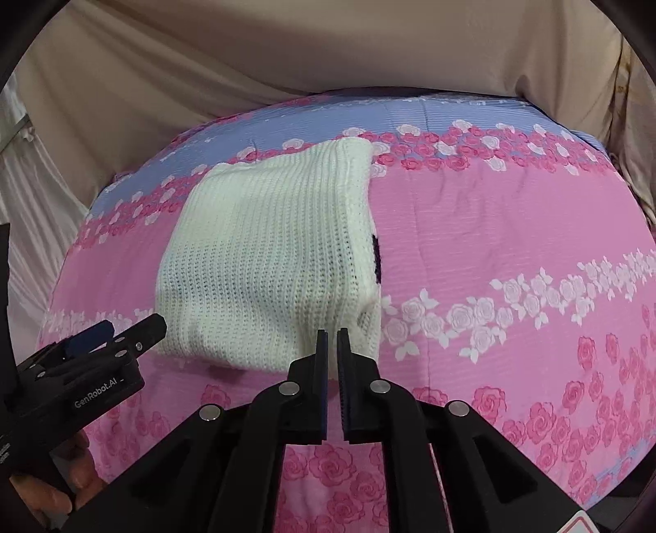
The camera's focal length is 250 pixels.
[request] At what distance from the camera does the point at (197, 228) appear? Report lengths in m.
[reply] Roughly 0.231 meters.
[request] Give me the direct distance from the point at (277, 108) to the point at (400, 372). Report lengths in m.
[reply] roughly 0.597 meters
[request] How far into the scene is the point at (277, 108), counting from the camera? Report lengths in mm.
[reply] 498 millimeters, roughly.
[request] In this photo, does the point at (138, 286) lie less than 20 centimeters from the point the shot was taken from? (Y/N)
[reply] N.
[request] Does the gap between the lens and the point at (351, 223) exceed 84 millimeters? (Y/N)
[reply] Y.
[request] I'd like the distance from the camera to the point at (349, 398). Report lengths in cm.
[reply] 7.8 centimeters from the camera.
